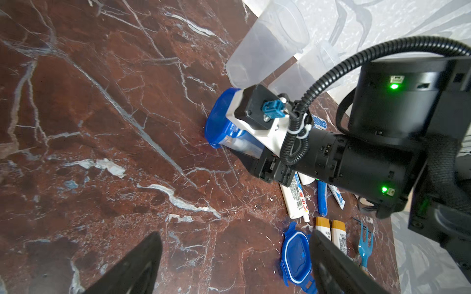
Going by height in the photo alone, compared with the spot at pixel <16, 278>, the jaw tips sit higher.
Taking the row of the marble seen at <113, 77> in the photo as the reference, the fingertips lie below it.
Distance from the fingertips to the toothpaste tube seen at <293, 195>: 0.257 metres.
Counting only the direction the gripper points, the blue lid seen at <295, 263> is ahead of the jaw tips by 0.124 metres.
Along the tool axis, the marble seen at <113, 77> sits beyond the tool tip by 0.175 metres.
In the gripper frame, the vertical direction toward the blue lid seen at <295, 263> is down.
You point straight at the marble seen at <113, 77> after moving 0.162 metres to the left and 0.066 metres up.
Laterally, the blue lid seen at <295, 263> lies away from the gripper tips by 0.117 metres to the right.
